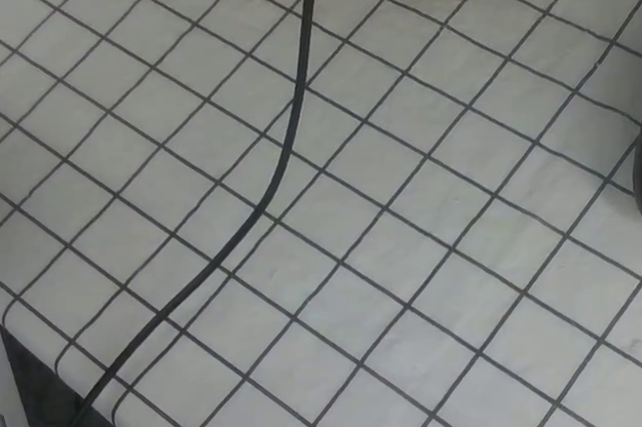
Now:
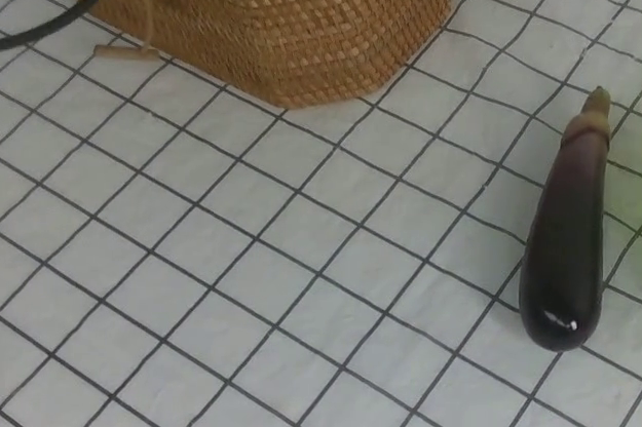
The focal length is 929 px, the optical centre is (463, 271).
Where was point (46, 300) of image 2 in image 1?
[165, 181]
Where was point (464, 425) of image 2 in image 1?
[575, 307]
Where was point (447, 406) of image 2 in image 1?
[557, 288]
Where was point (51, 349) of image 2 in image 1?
[172, 229]
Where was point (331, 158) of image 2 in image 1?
[438, 38]
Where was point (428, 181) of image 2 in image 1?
[538, 60]
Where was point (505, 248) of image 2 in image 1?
[619, 129]
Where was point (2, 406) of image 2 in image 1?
[127, 283]
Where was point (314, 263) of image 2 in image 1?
[423, 145]
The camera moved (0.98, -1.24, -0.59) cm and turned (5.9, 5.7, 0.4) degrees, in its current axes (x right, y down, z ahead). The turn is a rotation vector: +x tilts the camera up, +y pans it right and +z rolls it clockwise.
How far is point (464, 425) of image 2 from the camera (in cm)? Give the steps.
In image 1: (575, 307)
Lens distortion: small
Corrected for the turn = (575, 307) rotated by (-5.9, -5.7, -0.4) degrees = (483, 403)
Parallax in y = 403 − 425 = -22 px
Pixels from centre = 403 − 271 = 132 px
Depth = (focal length × move down − pixels from centre × move ahead) / parallax = (929 × (-1.24) − 132 × (-0.59)) / (-22) = (-1151.96 − (-77.88)) / (-22) = -1074.08 / (-22) = 48.8 cm
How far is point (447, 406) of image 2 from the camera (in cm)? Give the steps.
In image 1: (557, 288)
Lens distortion: small
Corrected for the turn = (557, 288) rotated by (-5.9, -5.7, -0.4) degrees = (465, 384)
Parallax in y = 384 − 406 = -22 px
Pixels from centre = 384 − 271 = 113 px
Depth = (focal length × move down − pixels from centre × move ahead) / parallax = (929 × (-1.24) − 113 × (-0.59)) / (-22) = (-1151.96 − (-66.67)) / (-22) = -1085.29 / (-22) = 49.3 cm
